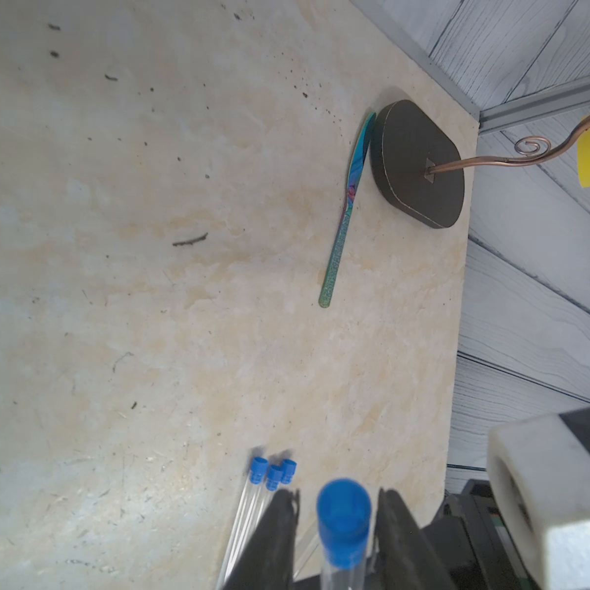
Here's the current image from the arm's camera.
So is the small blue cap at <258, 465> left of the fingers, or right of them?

left

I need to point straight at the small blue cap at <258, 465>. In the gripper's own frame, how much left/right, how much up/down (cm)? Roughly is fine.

7 cm to the left, then 18 cm down

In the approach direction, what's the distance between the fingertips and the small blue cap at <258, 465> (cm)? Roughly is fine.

16 cm

